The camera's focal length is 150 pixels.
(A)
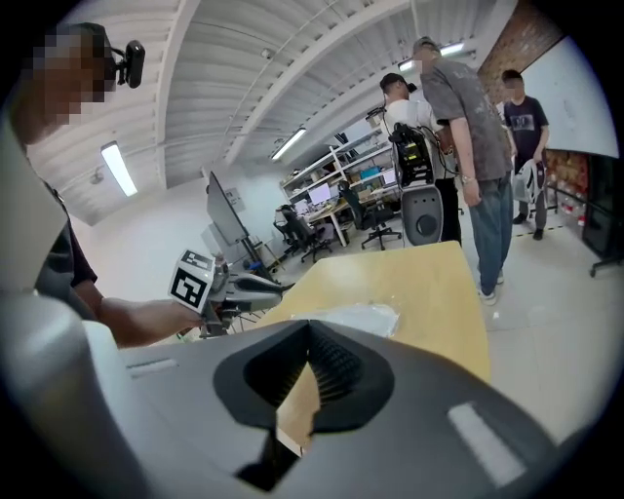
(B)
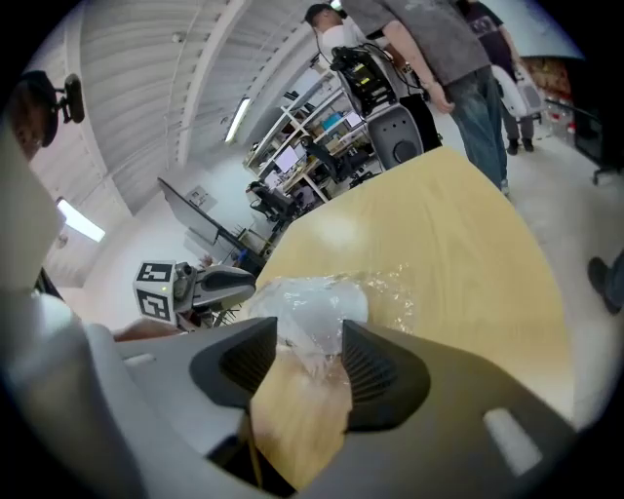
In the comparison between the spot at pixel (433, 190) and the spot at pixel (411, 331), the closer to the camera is the spot at pixel (411, 331).
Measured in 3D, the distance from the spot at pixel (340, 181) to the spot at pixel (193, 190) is 9.9 feet.
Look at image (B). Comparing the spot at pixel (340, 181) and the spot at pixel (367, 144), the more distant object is the spot at pixel (367, 144).
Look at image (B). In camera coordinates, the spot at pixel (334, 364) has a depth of 0.5 feet.
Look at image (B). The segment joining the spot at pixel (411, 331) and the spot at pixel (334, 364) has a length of 0.3 feet.
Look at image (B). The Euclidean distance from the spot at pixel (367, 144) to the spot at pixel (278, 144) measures 6.9 feet.
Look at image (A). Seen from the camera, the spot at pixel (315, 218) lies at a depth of 9.3 feet.
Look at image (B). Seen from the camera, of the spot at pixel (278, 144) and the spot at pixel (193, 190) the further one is the spot at pixel (278, 144).
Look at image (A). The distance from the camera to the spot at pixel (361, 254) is 2.0 feet.
